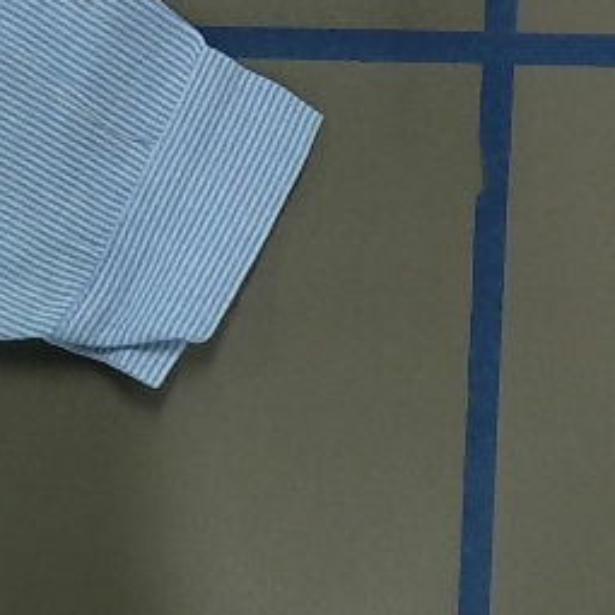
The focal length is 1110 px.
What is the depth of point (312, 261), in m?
0.355
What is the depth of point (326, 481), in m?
0.356
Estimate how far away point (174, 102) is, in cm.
35.2
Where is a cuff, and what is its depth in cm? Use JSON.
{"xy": [232, 150], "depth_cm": 35.1}
